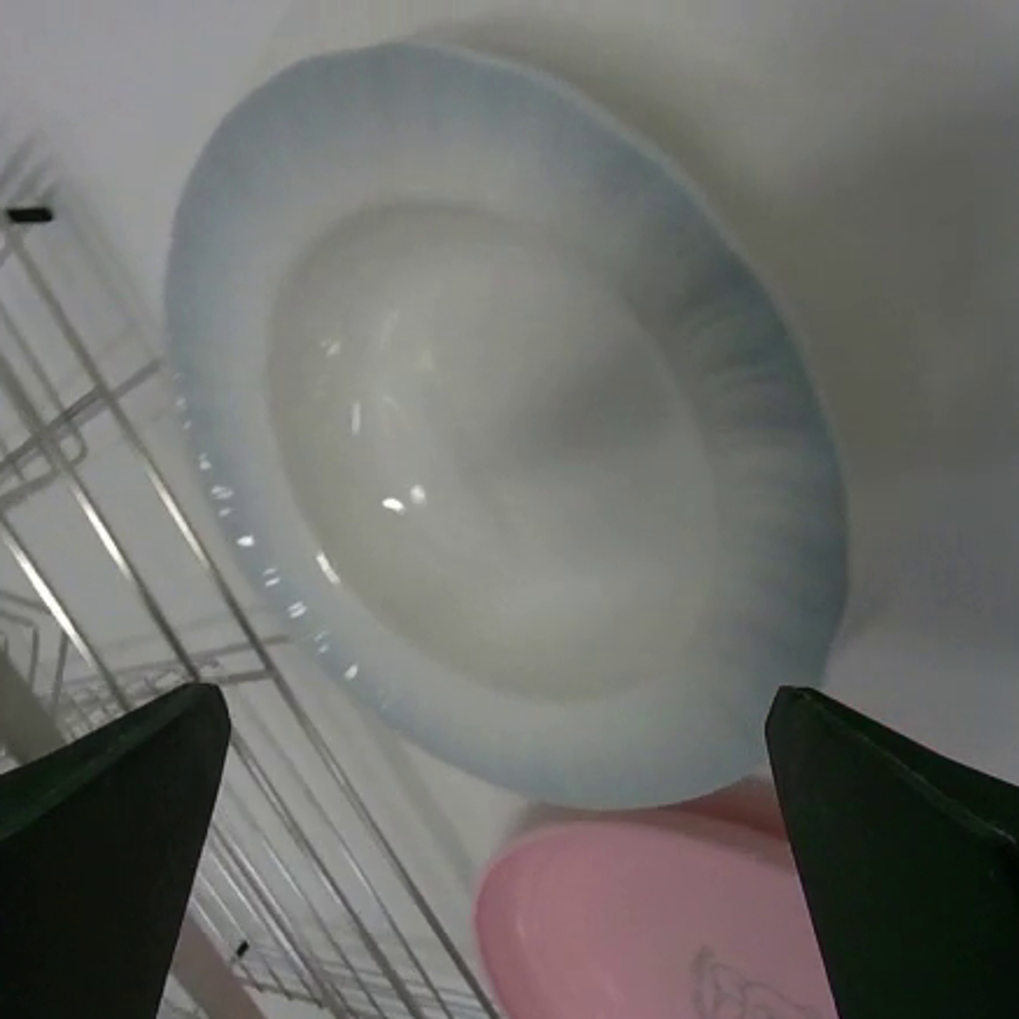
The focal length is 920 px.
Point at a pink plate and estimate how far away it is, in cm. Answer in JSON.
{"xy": [647, 943], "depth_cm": 30.6}
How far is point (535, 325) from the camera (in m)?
0.222
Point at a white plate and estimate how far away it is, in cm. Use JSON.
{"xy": [518, 465], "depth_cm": 24.6}
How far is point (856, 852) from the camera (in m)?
0.113
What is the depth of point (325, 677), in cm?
33.9
